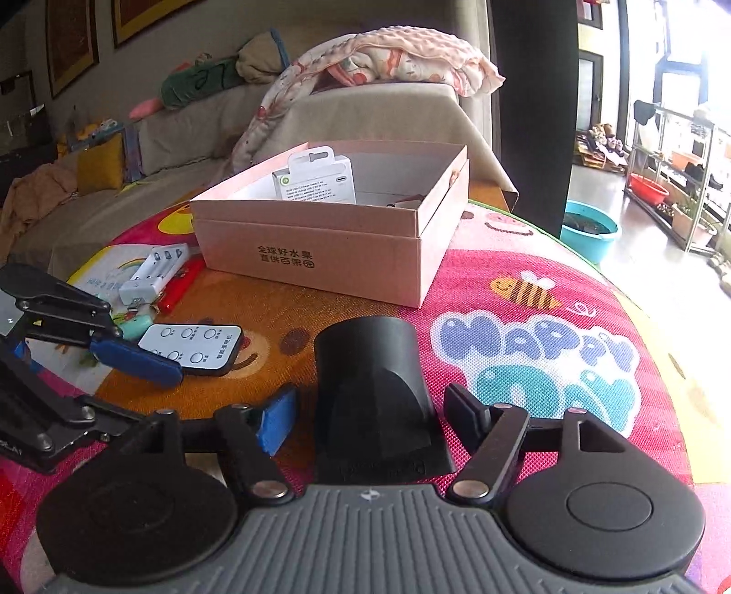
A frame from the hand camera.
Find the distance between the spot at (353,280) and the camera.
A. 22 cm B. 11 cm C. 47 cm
A
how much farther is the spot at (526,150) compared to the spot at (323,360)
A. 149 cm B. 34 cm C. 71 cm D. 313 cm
C
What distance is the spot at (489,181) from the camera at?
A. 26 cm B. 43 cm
B
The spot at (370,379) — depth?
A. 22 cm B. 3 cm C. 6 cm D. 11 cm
D
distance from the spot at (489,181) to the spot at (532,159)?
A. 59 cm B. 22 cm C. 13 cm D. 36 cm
A
